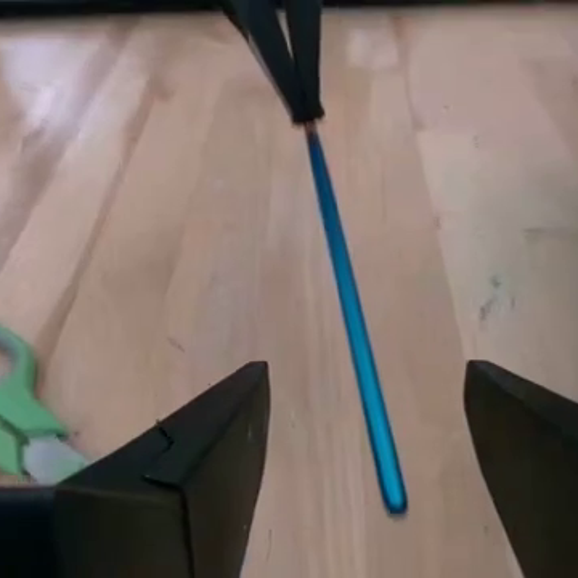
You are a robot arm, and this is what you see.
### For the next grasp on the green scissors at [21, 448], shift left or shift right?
left

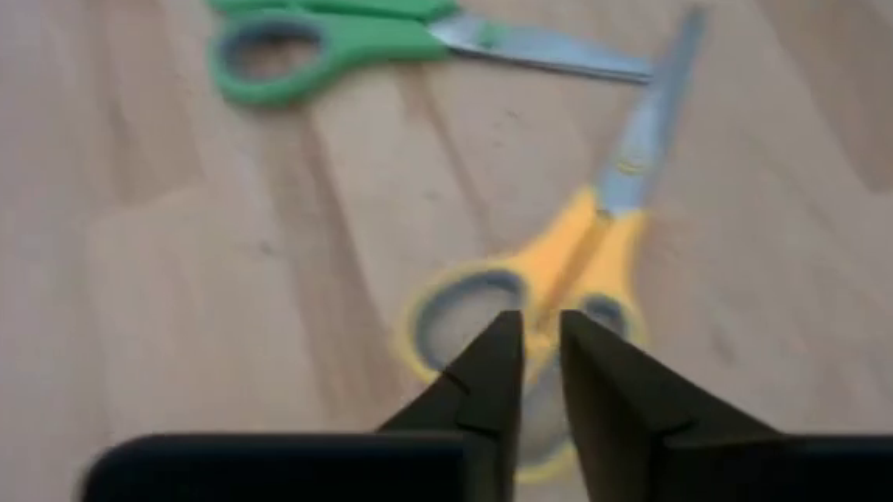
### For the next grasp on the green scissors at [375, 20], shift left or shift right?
left

